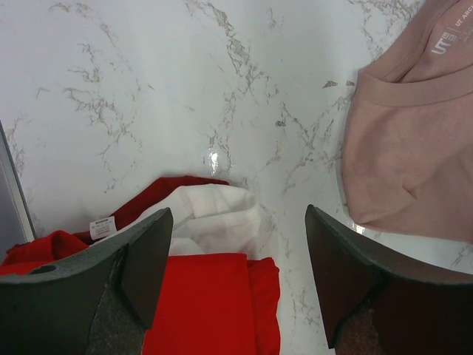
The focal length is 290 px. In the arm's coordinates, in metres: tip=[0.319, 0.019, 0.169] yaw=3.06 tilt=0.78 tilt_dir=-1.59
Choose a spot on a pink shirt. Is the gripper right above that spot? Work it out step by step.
Pink shirt: pixel (406, 163)
Where the gripper would land: (247, 180)
Error right in the image ≈ 0.157 m
Error up in the image ≈ 0.020 m
Image right, in the arm's axes = (cos(yaw), sin(yaw)) = (cos(3.06), sin(3.06)) = (-0.997, 0.082)
Image up, in the arm's axes = (-sin(yaw), cos(yaw)) = (-0.082, -0.997)
Move = error right · image right + error up · image up = 0.157 · (-0.997, 0.082) + 0.020 · (-0.082, -0.997) = (-0.158, -0.007) m
New position = tip + move = (0.319, 0.019) + (-0.158, -0.007) = (0.161, 0.012) m
Length of the move = √((-0.158)² + (-0.007)²) = 0.158 m
Lined up (within 0.02 m)? 0.158 ≥ 0.02, so no
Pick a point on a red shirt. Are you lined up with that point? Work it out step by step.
Red shirt: pixel (199, 310)
Where the gripper would land: (247, 180)
Error right in the image ≈ -0.035 m
Error up in the image ≈ -0.093 m
Image right, in the arm's axes = (cos(yaw), sin(yaw)) = (cos(3.06), sin(3.06)) = (-0.997, 0.082)
Image up, in the arm's axes = (-sin(yaw), cos(yaw)) = (-0.082, -0.997)
Move = error right · image right + error up · image up = -0.035 · (-0.997, 0.082) + (-0.093) · (-0.082, -0.997) = (0.043, 0.090) m
New position = tip + move = (0.319, 0.019) + (0.043, 0.090) = (0.362, 0.109) m
Length of the move = √(0.043² + 0.090²) = 0.100 m
Lined up (within 0.02 m)? 0.100 ≥ 0.02, so no
